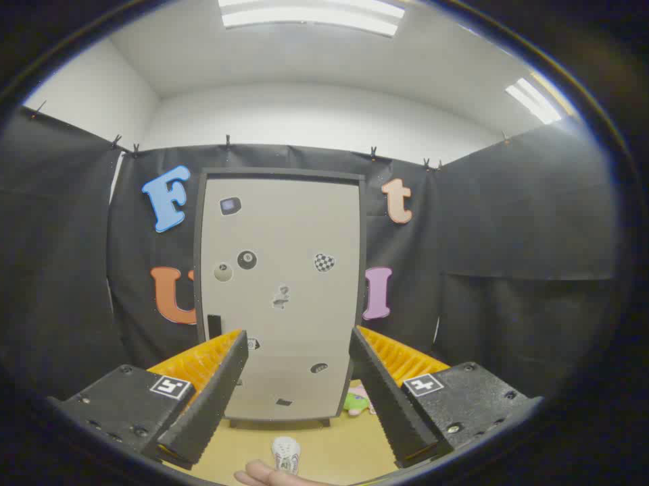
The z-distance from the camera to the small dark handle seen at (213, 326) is 15.1 in.
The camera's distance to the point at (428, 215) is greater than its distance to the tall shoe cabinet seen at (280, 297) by 32.6 in.
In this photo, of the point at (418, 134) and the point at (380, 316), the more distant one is the point at (418, 134).
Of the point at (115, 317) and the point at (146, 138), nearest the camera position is the point at (115, 317).
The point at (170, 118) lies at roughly 42.6 in from the camera.
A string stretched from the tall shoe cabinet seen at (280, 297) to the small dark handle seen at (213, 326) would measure 6.2 in.
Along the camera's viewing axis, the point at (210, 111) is 44.9 in out.
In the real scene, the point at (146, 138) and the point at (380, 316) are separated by 82.0 in, point to point.
